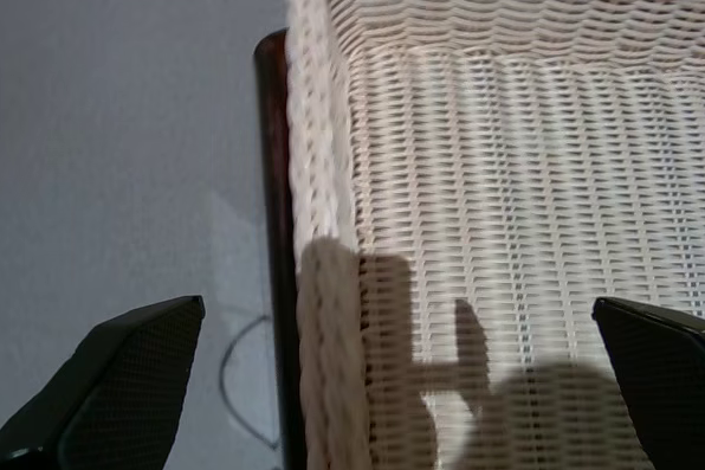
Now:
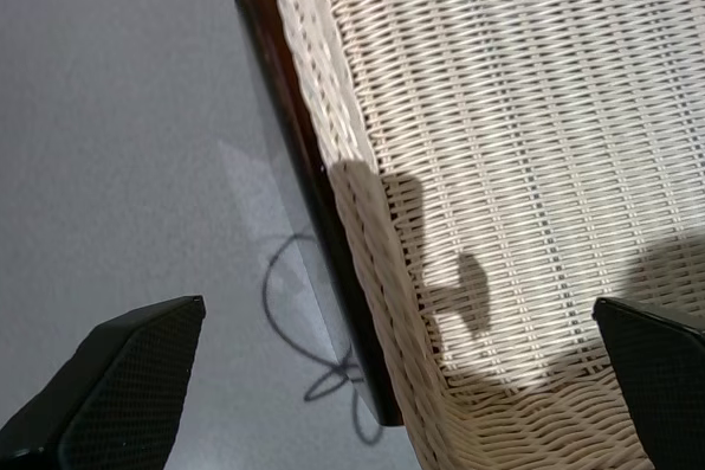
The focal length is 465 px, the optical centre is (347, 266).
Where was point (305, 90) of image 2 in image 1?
[294, 169]
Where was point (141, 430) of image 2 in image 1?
on the gripper
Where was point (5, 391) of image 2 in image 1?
out of view
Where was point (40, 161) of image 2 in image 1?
[25, 165]
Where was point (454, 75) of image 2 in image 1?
[461, 190]
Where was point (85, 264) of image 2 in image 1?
[36, 281]
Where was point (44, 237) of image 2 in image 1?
[2, 242]
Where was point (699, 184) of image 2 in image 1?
hidden
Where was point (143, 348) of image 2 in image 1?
on the gripper
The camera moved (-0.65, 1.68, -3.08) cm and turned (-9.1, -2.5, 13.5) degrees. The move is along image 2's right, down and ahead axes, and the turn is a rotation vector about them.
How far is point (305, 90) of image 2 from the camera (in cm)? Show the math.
Match in image 1: (294, 169)
Lens distortion: small
Corrected for the turn = (294, 169) rotated by (9.1, 2.5, -13.5) degrees = (282, 104)
Shift in x = 282 - 305 = -23 px
Pixels from centre = 282 - 347 = -65 px
Depth = (focal length * move right - pixels from centre * move ahead) / shift = (465 * (-0.65) - (-65) * (-3.08)) / (-23) = (-302.25 - 200.2) / (-23) = -502.45 / (-23) = 21.8 cm
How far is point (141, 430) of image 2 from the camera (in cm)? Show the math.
Match in image 1: it moves with the camera, so can't triangulate
Depth by eye ≈ 8.2 cm
